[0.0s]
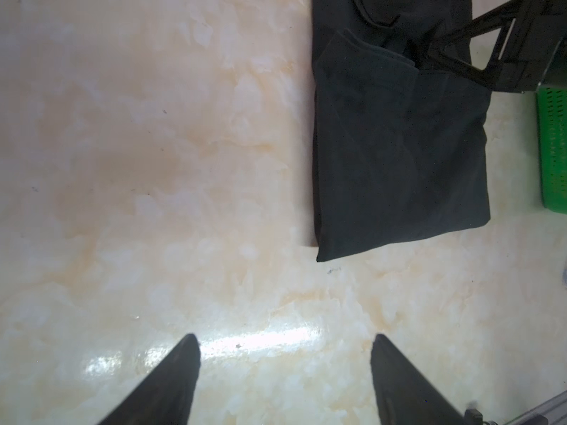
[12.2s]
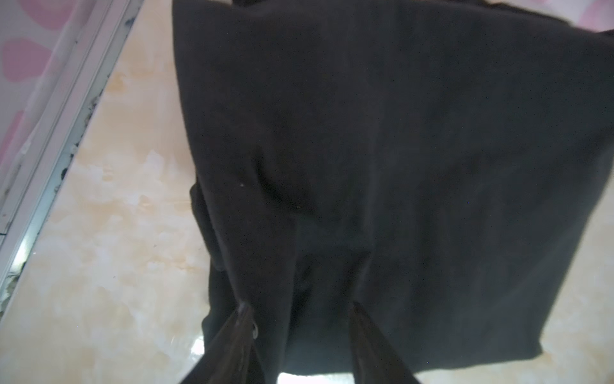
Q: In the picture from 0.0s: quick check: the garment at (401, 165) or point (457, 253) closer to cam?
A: The garment at (401, 165)
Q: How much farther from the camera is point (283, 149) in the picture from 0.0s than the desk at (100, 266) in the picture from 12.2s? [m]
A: 0.07 meters
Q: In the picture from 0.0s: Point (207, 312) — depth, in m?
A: 0.19 meters
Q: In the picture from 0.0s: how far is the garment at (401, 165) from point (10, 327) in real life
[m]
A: 0.33 meters
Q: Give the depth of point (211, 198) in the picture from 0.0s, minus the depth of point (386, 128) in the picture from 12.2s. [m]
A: 0.06 meters
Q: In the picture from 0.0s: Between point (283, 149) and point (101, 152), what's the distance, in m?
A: 0.13 meters
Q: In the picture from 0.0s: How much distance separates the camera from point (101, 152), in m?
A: 0.16 meters
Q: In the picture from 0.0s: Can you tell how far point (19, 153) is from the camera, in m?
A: 0.14 meters
